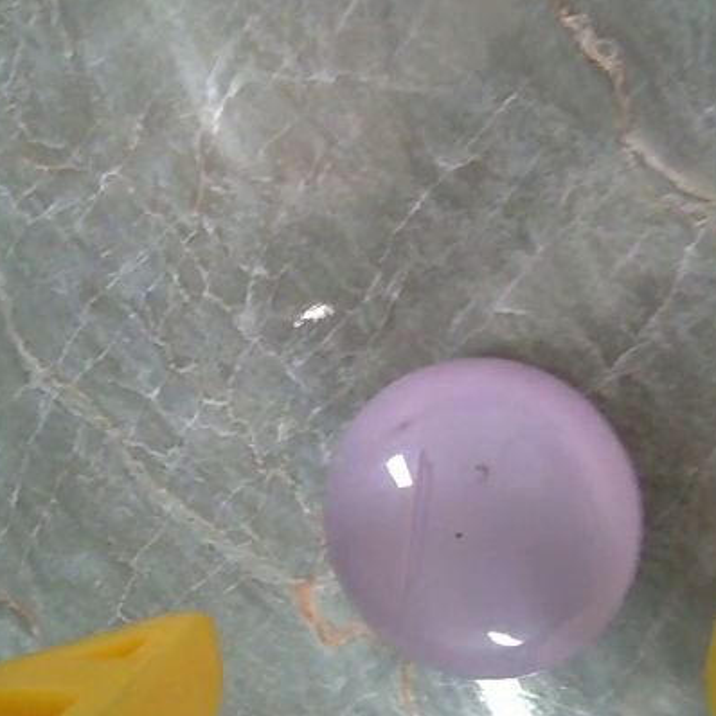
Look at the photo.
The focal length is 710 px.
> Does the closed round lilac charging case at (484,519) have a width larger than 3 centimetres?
yes
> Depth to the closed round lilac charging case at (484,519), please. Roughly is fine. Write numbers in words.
ten centimetres
